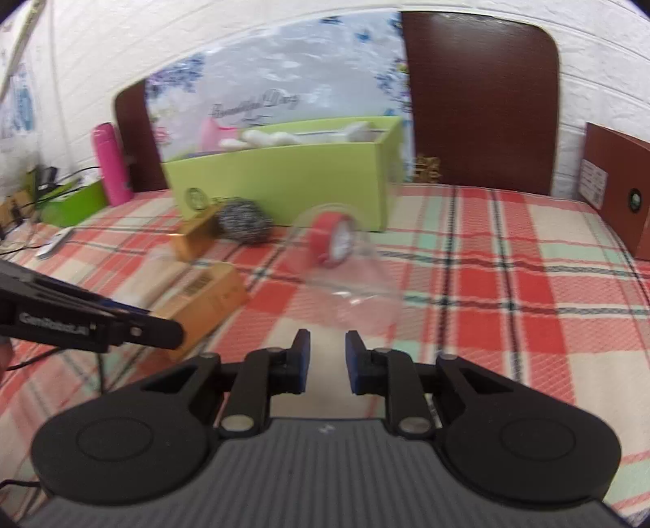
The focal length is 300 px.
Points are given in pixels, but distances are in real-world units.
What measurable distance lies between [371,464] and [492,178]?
41.6cm

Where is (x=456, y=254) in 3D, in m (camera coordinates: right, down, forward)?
(0.116, -0.008, 0.251)

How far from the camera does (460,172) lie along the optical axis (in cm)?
37.6

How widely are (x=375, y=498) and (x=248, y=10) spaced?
557mm

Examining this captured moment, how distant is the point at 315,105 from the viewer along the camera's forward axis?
1.282 feet

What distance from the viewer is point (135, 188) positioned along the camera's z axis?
0.628 meters

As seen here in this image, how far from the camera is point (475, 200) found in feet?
1.049

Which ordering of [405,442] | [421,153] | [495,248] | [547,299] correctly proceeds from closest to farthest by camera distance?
1. [405,442]
2. [547,299]
3. [495,248]
4. [421,153]

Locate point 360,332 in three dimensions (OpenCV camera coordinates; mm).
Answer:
(23, 46, 198)

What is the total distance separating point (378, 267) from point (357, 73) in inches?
10.80

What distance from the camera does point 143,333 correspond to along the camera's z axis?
0.138 metres

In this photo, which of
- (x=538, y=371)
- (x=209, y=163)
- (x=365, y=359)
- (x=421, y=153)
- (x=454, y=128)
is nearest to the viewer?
(x=365, y=359)

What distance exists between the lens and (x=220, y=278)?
0.208 meters

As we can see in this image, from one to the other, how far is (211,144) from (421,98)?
30.4cm

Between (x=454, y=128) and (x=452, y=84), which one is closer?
(x=452, y=84)

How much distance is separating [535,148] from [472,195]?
0.419ft

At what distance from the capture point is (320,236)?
0.236 meters

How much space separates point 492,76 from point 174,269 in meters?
0.442

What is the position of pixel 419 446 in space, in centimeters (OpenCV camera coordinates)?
(1.8, 3.6, 4.9)

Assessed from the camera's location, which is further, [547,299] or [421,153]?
[421,153]

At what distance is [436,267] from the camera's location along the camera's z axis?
24.2 cm

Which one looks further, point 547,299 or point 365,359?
point 547,299

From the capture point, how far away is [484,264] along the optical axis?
0.233 metres
